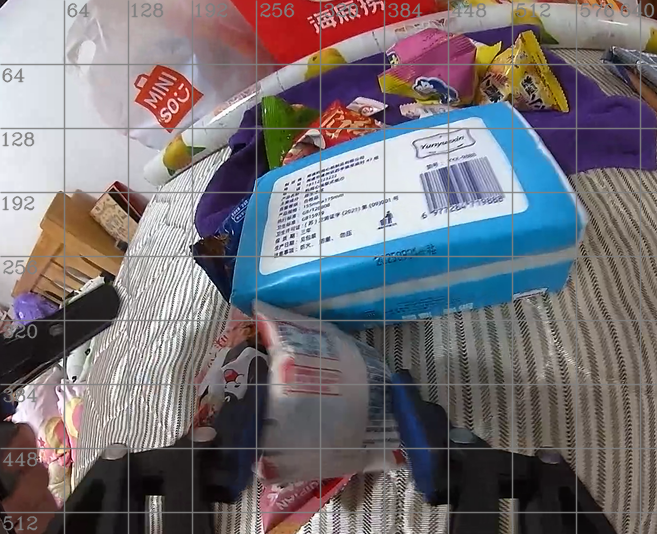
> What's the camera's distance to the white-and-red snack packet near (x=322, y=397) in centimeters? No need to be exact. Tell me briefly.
Looks like 10 centimeters.
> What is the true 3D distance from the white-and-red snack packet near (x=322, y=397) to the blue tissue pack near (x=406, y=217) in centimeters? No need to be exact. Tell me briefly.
Approximately 7 centimeters.
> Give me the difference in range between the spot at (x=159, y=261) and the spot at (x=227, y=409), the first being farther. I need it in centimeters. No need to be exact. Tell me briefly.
Approximately 23 centimeters.
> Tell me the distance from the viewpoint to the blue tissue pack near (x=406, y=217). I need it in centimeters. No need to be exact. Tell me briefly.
Approximately 11 centimeters.
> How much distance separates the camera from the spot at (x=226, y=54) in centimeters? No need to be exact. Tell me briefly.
It's roughly 33 centimeters from the lens.
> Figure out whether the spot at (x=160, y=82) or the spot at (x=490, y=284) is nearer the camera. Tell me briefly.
The spot at (x=490, y=284) is closest.
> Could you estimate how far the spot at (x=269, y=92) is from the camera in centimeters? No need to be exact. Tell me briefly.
That's 33 centimeters.
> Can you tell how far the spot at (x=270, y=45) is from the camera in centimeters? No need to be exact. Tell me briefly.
33 centimeters, roughly.
